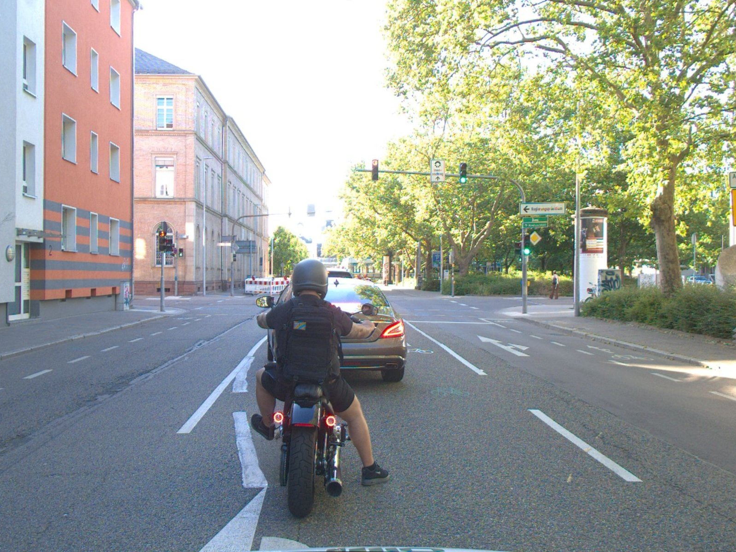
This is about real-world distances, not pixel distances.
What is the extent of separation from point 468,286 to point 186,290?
20.5 m

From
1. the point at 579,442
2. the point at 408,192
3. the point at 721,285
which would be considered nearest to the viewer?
the point at 579,442

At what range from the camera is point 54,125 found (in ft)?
72.5

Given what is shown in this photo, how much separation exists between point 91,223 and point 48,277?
4309mm

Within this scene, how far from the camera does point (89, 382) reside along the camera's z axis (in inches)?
423

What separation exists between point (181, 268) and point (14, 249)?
94.1 ft

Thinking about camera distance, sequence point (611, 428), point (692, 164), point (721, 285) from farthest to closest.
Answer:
point (692, 164), point (721, 285), point (611, 428)

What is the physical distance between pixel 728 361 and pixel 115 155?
77.0ft

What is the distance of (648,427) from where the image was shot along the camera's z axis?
7.83 metres

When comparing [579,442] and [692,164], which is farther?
[692,164]

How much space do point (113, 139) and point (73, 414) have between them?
21964 mm

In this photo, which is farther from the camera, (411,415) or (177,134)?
(177,134)

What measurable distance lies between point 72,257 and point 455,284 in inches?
1416

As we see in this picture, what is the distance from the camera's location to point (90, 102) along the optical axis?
83.7ft

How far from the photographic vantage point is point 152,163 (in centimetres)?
4771

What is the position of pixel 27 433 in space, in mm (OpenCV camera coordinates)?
(-3418, 1504, 7372)

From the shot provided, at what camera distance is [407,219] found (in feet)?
230

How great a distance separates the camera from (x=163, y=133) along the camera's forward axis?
47625 millimetres

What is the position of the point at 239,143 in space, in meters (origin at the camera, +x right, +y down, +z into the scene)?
(-11.96, -11.77, 68.83)

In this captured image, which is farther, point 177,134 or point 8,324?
point 177,134

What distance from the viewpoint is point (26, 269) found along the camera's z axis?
2126 cm

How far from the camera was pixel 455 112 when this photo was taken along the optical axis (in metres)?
23.7

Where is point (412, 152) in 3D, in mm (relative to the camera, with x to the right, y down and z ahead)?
(3211, -8394, 53208)
